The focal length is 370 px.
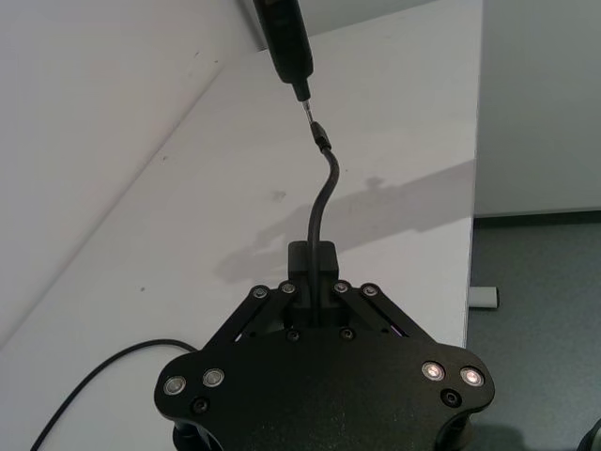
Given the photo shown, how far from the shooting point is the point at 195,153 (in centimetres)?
62.2

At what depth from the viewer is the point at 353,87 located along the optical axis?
58.3cm

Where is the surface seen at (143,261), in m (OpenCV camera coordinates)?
(-0.196, 0.043, 0.461)

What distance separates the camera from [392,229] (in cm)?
35.9

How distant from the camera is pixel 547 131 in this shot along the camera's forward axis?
969 millimetres

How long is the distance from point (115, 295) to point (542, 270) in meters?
1.144

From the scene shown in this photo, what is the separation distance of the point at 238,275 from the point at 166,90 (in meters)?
0.541

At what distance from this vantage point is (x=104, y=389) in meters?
0.349

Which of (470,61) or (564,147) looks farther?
(564,147)

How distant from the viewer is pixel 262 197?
467mm

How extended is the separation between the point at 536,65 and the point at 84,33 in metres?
0.959

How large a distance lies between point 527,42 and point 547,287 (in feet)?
2.151

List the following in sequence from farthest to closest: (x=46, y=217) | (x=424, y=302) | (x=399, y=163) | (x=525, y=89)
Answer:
(x=525, y=89) → (x=46, y=217) → (x=399, y=163) → (x=424, y=302)

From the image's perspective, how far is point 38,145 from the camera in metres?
0.542

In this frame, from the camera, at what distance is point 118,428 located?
0.313m

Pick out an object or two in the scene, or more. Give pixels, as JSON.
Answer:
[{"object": "data cable", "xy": [323, 193]}]

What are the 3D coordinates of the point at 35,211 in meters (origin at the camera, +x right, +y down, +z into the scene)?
(-0.382, -0.022, 0.529)

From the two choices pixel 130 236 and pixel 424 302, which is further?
pixel 130 236
